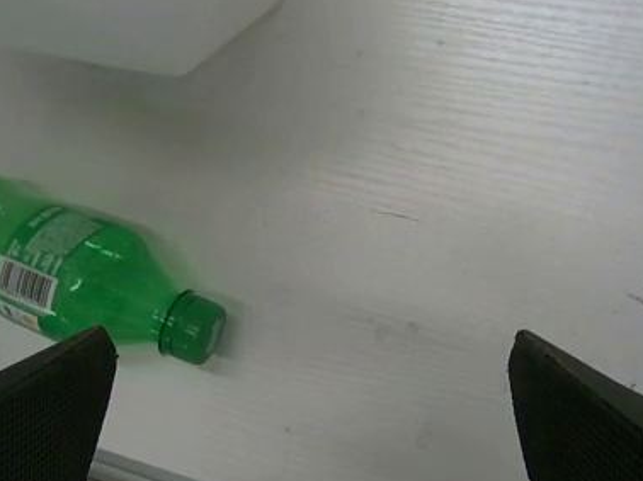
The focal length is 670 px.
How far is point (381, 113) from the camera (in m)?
0.306
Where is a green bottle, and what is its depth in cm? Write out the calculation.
Position in the image: (58, 269)
Edge pixels: (34, 329), (83, 213)
Size in pixels = sqrt((83 - 34)^2 + (329 - 213)^2) = 126 px
Physical size: about 5.6 cm
Depth = focal length * physical size / size in pixels = 670 * 5.6 / 126 = 29.8 cm
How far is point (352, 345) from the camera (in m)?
0.317
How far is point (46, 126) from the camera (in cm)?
34.8
